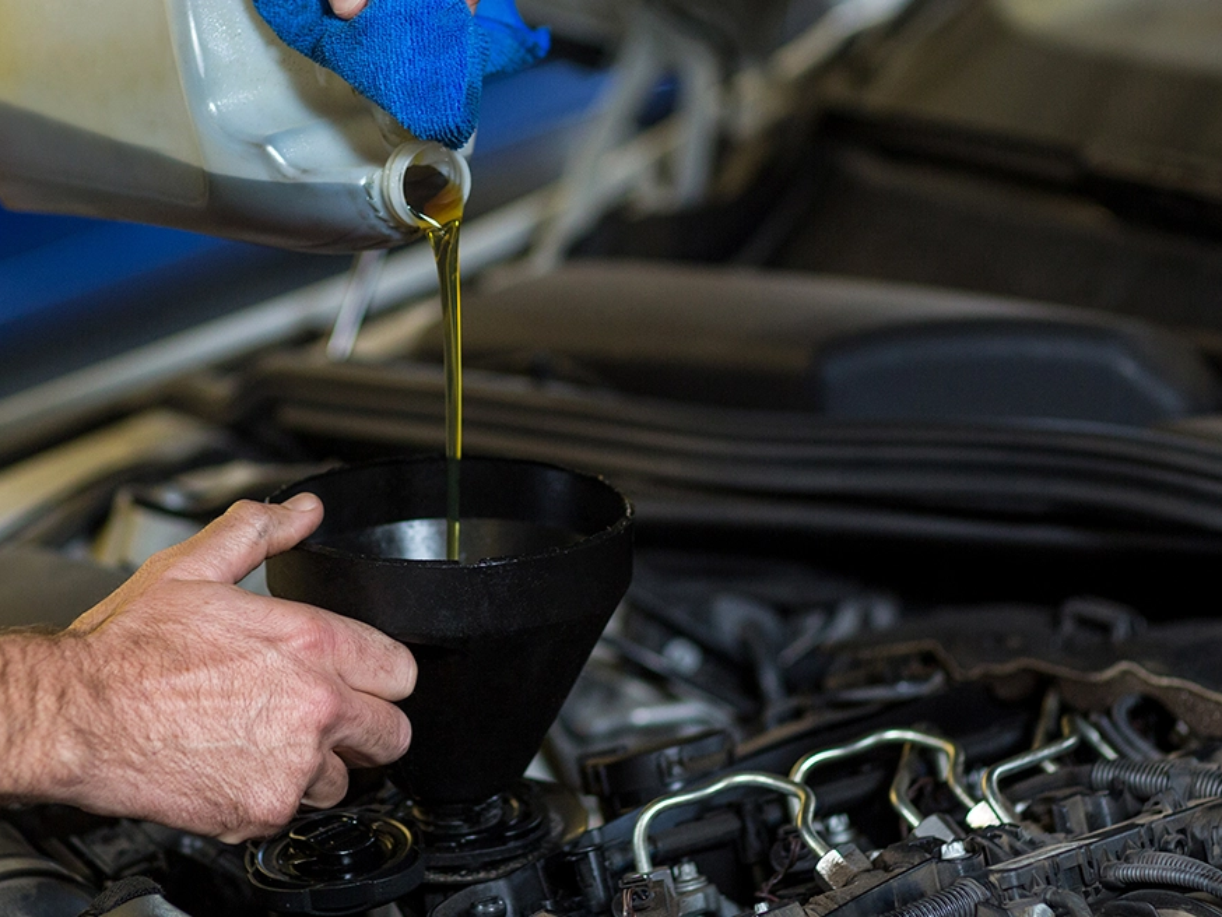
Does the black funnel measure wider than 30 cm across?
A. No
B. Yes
A
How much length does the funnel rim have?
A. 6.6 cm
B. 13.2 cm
B
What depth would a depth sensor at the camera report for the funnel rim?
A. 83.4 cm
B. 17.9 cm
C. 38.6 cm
A
